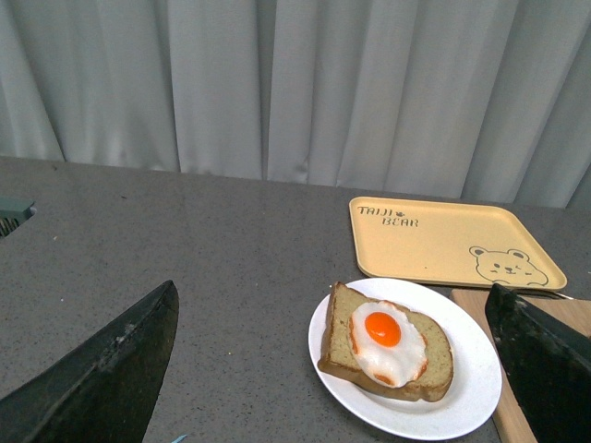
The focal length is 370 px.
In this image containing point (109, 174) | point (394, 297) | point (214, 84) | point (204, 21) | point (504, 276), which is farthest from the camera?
point (109, 174)

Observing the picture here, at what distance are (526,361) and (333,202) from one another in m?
0.63

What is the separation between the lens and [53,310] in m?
0.44

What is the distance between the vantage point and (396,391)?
358 millimetres

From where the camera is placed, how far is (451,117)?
2.166 feet

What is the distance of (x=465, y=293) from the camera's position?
502mm

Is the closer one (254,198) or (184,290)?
(184,290)

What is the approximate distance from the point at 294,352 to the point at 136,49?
57.4 cm

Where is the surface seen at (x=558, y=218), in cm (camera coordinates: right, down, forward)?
(51.7, -1.7, 71.7)

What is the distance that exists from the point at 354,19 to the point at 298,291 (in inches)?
17.38

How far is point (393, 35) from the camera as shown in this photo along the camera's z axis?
0.58m

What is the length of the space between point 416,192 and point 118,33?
0.62 meters

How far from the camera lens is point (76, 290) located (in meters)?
0.47

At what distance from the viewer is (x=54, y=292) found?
0.47 m

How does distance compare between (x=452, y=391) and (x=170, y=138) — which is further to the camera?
(x=170, y=138)

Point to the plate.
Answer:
(471,389)

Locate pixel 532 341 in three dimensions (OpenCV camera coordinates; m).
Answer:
(0.053, 0.026, 0.081)

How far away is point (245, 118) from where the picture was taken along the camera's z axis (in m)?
0.70
